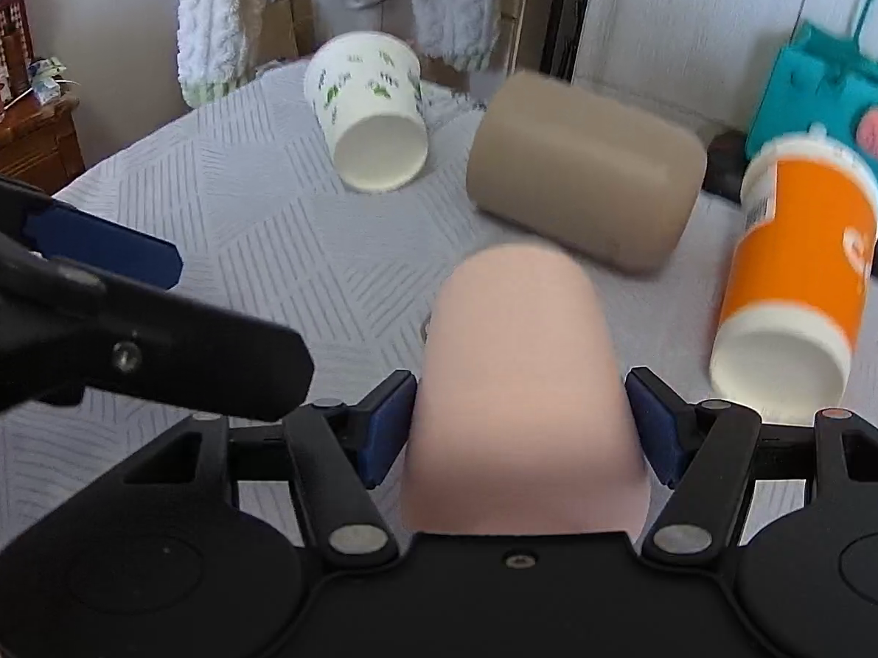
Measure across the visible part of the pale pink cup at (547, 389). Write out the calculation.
Actual span ≈ 4.8 cm
Endpoints: (419, 388), (624, 391)
Span in pixels = √((624 − 419)² + (391 − 388)²) = 205 px
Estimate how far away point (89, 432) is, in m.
0.156
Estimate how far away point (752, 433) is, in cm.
8.4
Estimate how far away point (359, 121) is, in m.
0.260
